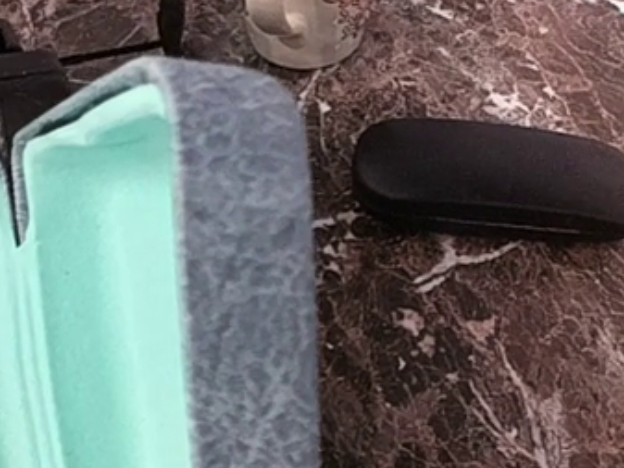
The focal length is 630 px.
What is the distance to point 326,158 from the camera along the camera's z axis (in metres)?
0.359

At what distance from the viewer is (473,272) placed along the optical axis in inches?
12.59

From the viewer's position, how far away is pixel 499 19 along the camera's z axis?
1.381 ft

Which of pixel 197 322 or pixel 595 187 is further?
pixel 595 187

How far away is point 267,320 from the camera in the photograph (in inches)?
2.37

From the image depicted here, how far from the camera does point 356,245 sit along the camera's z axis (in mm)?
329

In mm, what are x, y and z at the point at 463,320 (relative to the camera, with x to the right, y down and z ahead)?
(75, 42, 307)

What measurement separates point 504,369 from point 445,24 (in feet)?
0.796

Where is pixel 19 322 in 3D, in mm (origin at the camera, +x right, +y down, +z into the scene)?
(-56, 16, 113)

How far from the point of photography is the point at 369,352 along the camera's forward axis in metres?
0.299

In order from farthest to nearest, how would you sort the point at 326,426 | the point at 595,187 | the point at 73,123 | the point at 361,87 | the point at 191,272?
the point at 361,87
the point at 595,187
the point at 326,426
the point at 73,123
the point at 191,272

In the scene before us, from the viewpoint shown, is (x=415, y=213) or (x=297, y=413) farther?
(x=415, y=213)

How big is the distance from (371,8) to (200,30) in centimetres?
11.8

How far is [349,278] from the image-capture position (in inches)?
12.59

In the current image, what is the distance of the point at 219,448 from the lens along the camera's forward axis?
0.059 m

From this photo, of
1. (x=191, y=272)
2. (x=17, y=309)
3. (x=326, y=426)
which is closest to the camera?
(x=191, y=272)

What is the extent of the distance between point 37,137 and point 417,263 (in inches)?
9.62

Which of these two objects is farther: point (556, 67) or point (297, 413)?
point (556, 67)

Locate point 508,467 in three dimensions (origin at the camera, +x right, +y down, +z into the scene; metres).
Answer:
(0.091, 0.105, 0.268)

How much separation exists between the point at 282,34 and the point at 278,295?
281 millimetres

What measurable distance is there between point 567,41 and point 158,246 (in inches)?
15.57

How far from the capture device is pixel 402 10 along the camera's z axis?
1.394 feet

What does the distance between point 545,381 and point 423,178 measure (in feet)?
0.380
